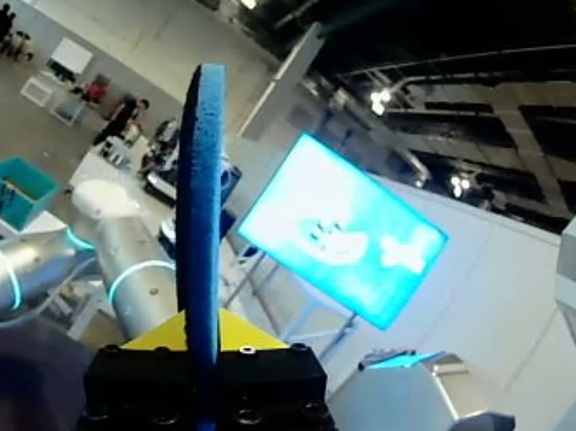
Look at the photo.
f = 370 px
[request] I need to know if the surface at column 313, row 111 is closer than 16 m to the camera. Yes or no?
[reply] yes
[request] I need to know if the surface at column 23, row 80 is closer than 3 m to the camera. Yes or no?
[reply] no
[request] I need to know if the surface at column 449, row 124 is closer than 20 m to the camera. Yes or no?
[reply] yes
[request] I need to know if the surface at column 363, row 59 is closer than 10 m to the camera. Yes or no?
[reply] yes
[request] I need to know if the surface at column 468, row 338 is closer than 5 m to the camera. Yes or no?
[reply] yes
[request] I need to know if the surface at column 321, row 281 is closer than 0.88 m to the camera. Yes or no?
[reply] no
